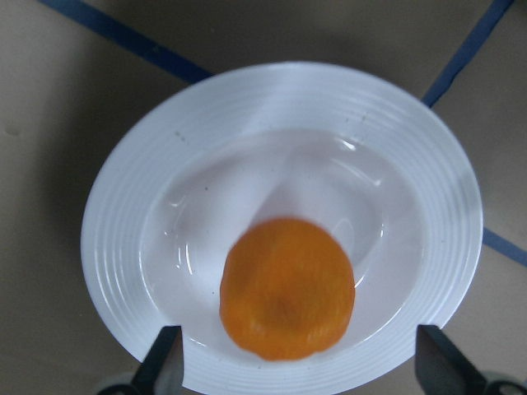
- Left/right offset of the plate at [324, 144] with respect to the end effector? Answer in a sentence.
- The TCP must translate sideways to align with the plate, by 1.8 centimetres right.
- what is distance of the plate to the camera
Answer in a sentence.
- From where the picture was taken, the plate is about 19.9 centimetres away.
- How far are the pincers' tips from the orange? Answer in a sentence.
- The distance separating the orange from the fingertips is 4.2 centimetres.
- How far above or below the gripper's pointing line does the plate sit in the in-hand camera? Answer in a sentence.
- Seen from the wrist camera, the plate sits off the gripper axis vertically, at 8.1 centimetres up.
